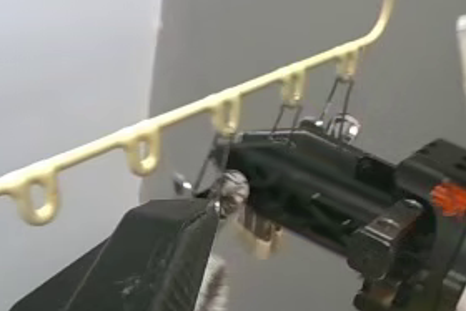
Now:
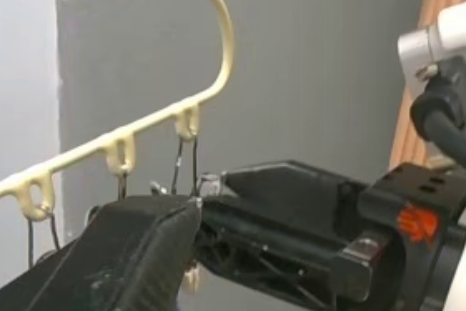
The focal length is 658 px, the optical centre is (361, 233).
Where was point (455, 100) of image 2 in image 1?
moved
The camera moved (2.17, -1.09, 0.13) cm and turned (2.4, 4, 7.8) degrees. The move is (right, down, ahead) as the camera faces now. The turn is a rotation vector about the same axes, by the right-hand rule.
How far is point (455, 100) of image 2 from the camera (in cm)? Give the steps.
In image 1: it moved, so can't triangulate
Estimated depth ≈ 16.3 cm
